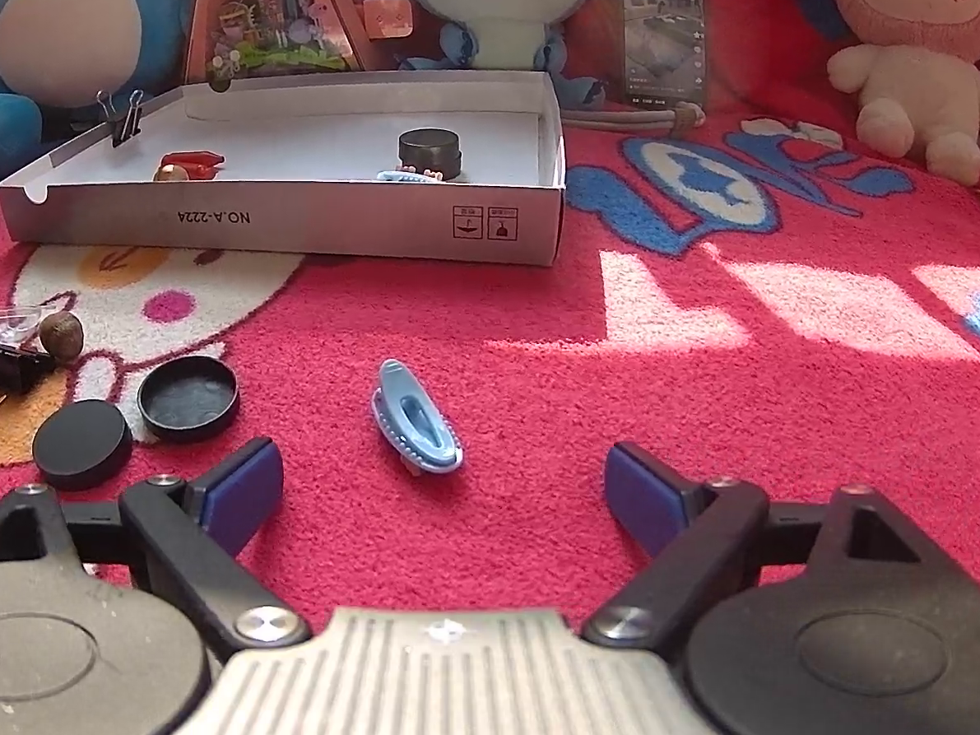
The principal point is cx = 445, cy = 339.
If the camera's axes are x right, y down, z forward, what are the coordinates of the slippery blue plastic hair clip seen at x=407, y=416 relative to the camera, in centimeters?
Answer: (-1.2, 3.4, 17.4)
